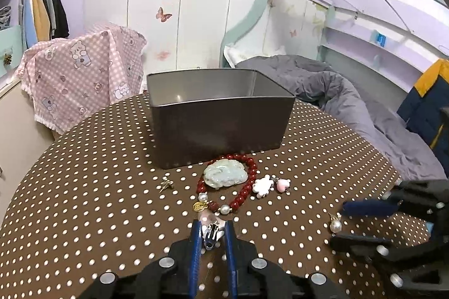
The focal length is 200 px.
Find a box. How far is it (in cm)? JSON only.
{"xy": [207, 114], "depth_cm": 15.6}
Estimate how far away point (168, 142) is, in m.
0.163
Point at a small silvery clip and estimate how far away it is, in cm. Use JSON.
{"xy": [211, 238], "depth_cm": 13.1}
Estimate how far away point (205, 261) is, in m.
0.127
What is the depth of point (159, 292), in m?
0.060
